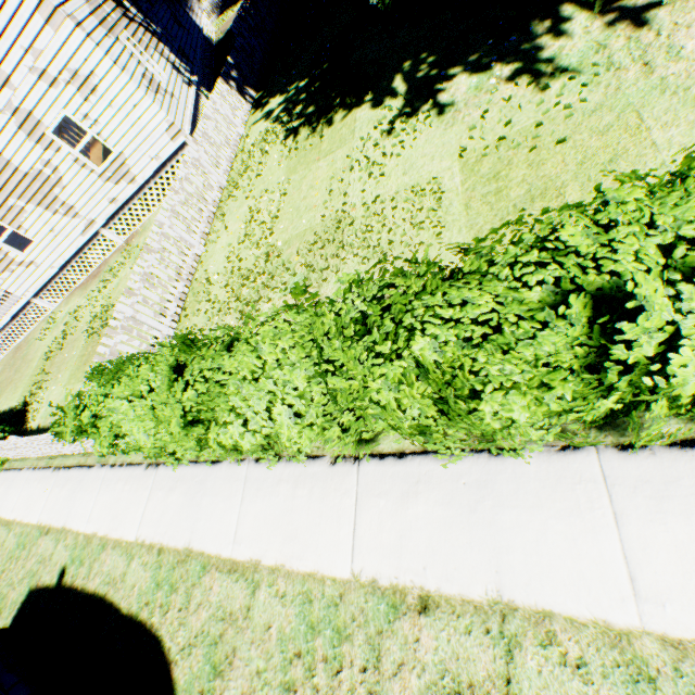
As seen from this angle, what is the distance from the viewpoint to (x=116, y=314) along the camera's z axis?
6867 millimetres

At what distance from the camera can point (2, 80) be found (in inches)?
375

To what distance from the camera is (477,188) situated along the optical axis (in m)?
4.77

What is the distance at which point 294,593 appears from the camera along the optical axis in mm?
3633

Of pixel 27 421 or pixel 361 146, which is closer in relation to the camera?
pixel 361 146

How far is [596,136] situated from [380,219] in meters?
2.88

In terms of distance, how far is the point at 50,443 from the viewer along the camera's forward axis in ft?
22.7

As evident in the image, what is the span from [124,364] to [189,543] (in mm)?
2602

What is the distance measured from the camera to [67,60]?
949cm

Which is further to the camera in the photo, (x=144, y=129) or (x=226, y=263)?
(x=144, y=129)

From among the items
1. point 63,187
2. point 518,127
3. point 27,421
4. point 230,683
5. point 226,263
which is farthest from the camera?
point 63,187

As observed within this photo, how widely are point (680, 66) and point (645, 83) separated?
1.01 ft

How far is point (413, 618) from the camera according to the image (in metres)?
2.96

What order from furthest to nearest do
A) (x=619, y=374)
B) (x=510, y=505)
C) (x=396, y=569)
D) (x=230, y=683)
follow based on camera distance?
(x=230, y=683) > (x=396, y=569) > (x=510, y=505) > (x=619, y=374)

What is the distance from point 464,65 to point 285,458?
23.8 feet

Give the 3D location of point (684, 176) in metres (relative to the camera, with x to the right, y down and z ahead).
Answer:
(1.80, -0.91, 1.85)

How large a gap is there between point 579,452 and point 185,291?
821 cm

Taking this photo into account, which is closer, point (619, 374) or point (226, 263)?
point (619, 374)

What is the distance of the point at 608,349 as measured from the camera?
1793 mm

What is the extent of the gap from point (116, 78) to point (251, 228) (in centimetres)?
692

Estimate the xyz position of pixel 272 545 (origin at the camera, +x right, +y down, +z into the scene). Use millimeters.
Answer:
(-876, 2301, 4035)

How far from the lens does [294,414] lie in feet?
9.59

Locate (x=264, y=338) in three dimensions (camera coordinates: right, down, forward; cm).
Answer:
(-73, -8, 305)
